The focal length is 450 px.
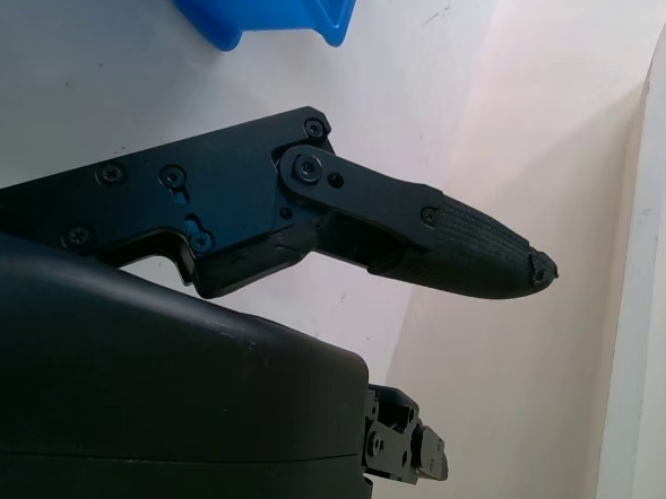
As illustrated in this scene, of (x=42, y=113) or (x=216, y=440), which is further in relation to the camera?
(x=42, y=113)

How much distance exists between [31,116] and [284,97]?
0.156 m

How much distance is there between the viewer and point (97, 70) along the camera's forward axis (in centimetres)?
19.3

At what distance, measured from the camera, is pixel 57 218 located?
0.070 meters

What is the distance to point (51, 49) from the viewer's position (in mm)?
177

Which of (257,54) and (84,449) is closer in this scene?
(84,449)

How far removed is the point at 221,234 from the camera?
0.254 ft

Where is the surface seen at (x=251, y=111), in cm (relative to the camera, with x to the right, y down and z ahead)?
(-5.0, -8.5, 27.1)

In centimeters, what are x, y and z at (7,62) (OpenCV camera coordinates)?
(-12.2, -7.0, 16.5)

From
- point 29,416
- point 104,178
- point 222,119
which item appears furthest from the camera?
point 222,119

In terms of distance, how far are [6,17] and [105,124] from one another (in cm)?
5.0

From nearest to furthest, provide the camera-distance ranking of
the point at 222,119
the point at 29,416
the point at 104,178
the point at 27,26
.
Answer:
the point at 29,416
the point at 104,178
the point at 27,26
the point at 222,119

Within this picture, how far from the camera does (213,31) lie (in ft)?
0.753

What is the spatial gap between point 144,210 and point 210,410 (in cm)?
3.4

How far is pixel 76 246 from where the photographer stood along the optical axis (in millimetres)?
70

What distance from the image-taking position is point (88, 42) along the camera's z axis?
18.9 cm

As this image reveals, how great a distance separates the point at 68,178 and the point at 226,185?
25 mm

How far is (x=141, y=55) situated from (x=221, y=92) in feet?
0.163

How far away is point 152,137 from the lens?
218 millimetres

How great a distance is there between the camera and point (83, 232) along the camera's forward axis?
7.0cm

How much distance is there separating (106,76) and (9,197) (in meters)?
0.156

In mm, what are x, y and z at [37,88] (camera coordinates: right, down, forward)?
(-117, -64, 175)

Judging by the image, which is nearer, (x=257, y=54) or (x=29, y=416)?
(x=29, y=416)
